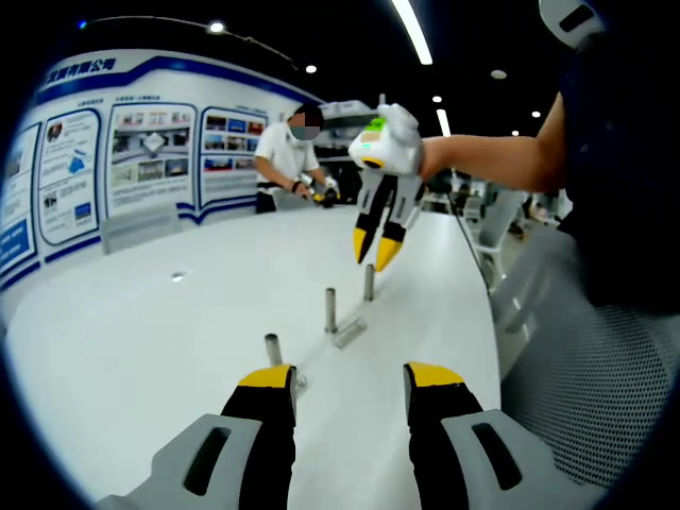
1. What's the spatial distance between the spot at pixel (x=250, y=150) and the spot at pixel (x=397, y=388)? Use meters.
about 2.754 meters
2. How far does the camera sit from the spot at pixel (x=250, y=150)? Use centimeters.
about 223.8 centimeters
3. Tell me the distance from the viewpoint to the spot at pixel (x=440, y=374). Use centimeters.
about 8.5 centimeters
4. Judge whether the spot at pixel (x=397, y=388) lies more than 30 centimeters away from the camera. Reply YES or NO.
NO
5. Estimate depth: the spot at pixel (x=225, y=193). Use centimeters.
about 211.2 centimeters
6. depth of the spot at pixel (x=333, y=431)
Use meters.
about 0.140 meters
